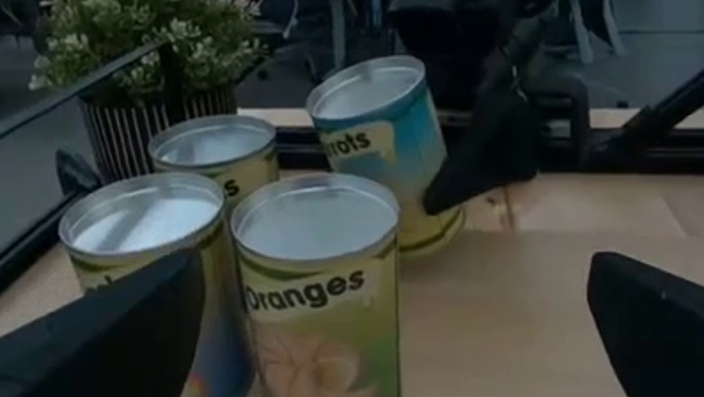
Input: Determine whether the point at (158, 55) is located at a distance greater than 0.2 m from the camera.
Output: Yep
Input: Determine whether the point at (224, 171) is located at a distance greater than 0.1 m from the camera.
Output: Yep
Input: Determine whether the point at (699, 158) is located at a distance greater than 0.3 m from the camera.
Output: Yep
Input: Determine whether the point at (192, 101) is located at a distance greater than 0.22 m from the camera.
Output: Yep
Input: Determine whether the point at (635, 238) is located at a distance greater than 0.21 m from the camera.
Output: Yep
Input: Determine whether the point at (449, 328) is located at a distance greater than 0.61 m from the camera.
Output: Nope
